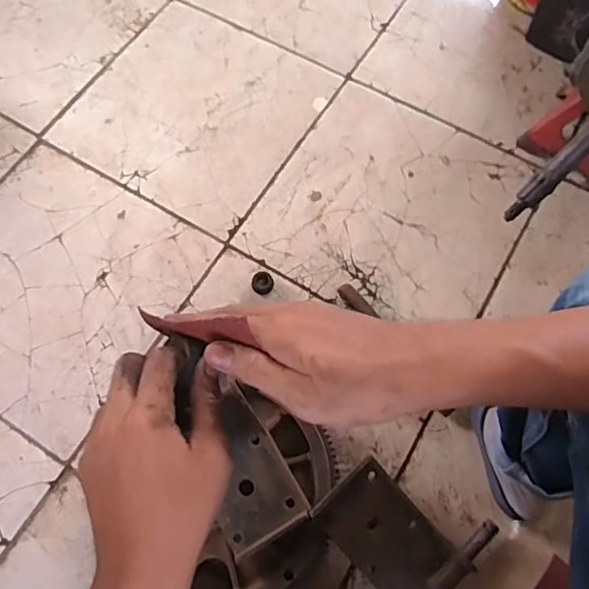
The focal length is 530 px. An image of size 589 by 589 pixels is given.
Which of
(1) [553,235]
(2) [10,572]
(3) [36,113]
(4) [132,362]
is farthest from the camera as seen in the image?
(3) [36,113]

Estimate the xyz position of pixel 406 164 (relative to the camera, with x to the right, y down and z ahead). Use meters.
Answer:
(0.193, -0.226, 0.924)

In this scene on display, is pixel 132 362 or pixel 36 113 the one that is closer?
pixel 132 362

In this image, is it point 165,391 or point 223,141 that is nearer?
point 165,391

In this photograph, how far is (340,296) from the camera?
0.82 m

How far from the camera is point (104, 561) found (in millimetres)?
274

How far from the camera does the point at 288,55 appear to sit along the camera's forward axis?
1.01 metres

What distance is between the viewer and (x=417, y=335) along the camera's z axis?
291 mm

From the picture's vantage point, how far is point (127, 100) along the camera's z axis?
3.210 ft

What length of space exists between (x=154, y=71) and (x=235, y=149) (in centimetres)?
23.8

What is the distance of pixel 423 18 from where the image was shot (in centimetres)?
103.5

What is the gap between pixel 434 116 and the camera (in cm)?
96.2

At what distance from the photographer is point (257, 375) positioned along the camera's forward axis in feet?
0.94

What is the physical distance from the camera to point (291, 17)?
41.06 inches

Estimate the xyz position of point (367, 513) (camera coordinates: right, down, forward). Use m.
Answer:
(0.093, 0.281, 0.684)

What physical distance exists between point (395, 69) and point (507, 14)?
25.9 cm

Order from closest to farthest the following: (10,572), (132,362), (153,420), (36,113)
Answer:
(153,420), (132,362), (10,572), (36,113)

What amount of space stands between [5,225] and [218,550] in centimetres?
62.9

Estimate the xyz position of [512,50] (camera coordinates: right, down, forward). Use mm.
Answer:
(411, -463, 1008)

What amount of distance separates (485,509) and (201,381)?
0.57 meters

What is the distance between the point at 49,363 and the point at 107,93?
50.9 cm

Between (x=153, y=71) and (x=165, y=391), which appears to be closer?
(x=165, y=391)

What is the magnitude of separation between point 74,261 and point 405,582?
0.68 meters
